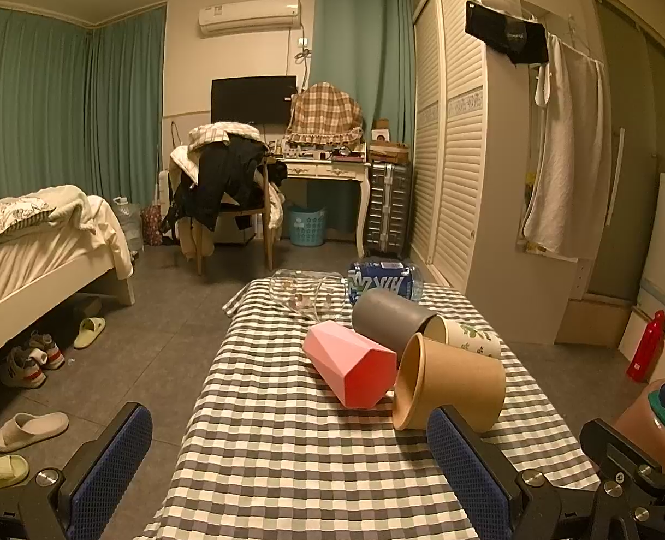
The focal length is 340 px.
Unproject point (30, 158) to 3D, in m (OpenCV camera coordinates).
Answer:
(-2.588, -1.124, 1.961)

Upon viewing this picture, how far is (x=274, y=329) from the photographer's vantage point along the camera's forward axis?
1.451 ft

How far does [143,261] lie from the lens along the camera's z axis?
2217 millimetres

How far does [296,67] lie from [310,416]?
292.8cm

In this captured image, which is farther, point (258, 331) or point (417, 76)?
point (417, 76)

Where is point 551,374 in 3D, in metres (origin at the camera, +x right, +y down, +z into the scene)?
(1.008, 0.424, 1.234)

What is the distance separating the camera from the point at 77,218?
1080mm

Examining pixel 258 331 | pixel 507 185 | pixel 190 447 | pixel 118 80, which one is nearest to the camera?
pixel 190 447

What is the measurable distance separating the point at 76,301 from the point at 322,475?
1.813 metres

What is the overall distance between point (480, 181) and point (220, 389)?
1321 millimetres

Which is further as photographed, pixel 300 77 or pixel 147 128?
pixel 147 128

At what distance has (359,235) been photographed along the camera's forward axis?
2531 millimetres

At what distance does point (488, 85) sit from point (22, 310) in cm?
195.4

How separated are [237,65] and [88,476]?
3185 mm

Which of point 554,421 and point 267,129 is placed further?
point 267,129

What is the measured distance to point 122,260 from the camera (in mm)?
1397

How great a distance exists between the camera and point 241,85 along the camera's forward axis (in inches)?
99.57

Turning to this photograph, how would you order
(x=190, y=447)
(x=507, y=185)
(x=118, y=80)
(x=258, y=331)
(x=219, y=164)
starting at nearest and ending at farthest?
1. (x=190, y=447)
2. (x=258, y=331)
3. (x=507, y=185)
4. (x=219, y=164)
5. (x=118, y=80)

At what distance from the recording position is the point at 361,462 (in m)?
0.248

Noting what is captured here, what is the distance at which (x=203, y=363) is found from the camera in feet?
3.839

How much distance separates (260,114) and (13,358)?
2525mm

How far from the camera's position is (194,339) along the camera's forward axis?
4.318 feet

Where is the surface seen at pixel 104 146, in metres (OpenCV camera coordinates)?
(-2.345, -1.418, 2.803)
